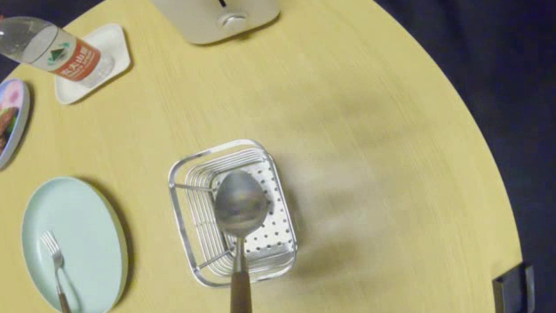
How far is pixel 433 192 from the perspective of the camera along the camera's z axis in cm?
26.7

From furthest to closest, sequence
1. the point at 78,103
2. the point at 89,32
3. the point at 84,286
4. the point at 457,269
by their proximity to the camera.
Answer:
1. the point at 89,32
2. the point at 78,103
3. the point at 84,286
4. the point at 457,269

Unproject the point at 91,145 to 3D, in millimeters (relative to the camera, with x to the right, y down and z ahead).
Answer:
(-241, -31, 322)

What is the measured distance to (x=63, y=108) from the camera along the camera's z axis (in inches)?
13.72

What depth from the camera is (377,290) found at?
0.244 m

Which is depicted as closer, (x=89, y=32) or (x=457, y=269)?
(x=457, y=269)

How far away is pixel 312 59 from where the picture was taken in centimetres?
31.6

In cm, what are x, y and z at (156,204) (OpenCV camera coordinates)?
(-13.2, 5.7, 29.0)

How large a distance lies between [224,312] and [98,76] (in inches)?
15.07

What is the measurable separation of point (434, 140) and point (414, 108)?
4.6cm

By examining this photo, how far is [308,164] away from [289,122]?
0.056 meters

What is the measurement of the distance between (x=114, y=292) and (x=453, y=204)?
15.91 inches

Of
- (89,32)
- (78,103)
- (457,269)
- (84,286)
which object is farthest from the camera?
(89,32)

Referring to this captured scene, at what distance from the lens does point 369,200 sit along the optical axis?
27.1 cm

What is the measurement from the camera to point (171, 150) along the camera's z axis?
305 millimetres

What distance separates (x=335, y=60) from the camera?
0.313 meters

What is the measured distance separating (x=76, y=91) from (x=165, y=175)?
0.767 ft

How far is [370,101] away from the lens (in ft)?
0.976

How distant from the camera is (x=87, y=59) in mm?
291

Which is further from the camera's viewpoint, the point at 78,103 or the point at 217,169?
the point at 78,103

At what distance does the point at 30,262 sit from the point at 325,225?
41.0 centimetres

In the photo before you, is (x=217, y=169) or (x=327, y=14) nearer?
(x=217, y=169)

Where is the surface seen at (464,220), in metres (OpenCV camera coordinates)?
(0.206, 0.063, 0.256)
